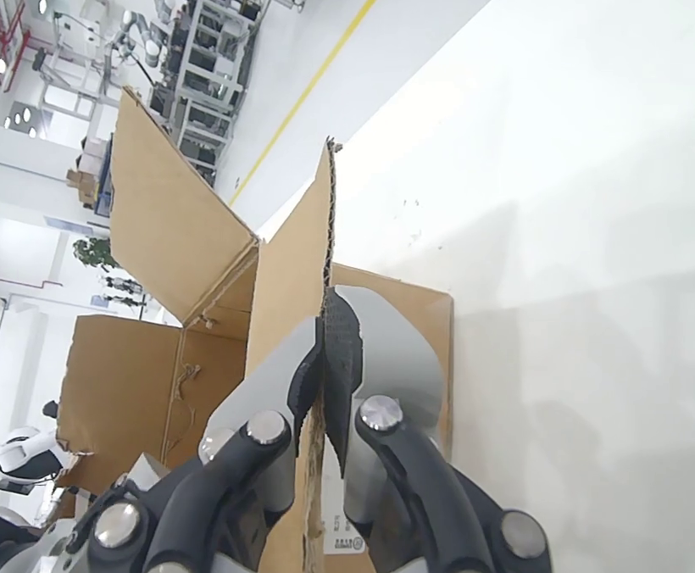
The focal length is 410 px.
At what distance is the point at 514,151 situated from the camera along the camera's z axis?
0.298 m

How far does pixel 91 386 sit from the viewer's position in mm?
382

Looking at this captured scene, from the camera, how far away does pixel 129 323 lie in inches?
16.29

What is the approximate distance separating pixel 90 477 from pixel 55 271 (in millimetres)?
7039

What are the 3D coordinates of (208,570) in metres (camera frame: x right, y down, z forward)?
(-0.021, 0.042, 0.055)

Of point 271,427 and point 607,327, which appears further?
point 607,327

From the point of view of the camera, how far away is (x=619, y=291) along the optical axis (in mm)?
212

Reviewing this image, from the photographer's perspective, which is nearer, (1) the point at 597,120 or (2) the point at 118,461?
(1) the point at 597,120

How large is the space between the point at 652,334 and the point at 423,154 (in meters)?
0.262

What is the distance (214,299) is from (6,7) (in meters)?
7.410

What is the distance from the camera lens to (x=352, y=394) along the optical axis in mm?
96

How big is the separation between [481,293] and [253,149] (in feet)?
12.696

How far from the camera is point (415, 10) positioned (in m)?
1.754

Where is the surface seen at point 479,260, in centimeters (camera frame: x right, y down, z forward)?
(9.5, -1.9, 30.5)

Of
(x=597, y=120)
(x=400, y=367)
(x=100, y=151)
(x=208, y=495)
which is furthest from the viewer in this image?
(x=100, y=151)

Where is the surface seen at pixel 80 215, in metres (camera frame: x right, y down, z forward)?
(-3.447, -0.914, 5.098)

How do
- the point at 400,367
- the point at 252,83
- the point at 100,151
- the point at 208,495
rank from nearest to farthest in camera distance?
the point at 208,495
the point at 400,367
the point at 252,83
the point at 100,151

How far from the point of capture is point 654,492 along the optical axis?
17.5cm

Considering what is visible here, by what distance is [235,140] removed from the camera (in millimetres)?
4645

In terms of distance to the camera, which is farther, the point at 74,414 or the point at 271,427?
the point at 74,414

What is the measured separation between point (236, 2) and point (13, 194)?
11.473 ft

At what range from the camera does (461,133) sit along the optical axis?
1.160 ft

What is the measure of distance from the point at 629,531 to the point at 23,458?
8.004 ft
